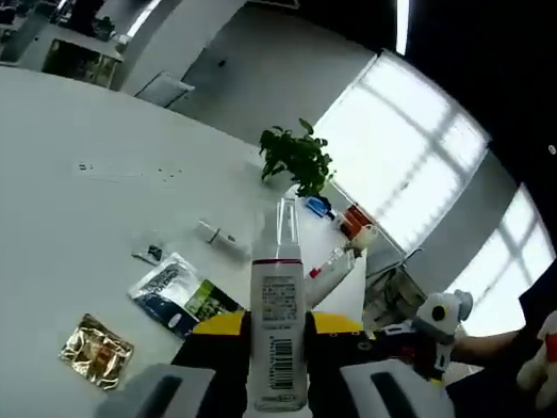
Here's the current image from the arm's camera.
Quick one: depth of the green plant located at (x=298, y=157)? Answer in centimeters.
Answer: 92.5 centimeters
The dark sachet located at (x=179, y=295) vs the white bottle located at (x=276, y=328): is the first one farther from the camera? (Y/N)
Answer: Y
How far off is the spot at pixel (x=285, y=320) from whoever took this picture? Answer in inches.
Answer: 4.0 inches
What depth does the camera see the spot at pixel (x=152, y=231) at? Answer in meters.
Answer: 0.320 meters
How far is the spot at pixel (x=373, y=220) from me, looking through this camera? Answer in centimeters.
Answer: 231.6 centimeters
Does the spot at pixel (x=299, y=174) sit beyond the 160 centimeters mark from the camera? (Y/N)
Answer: N
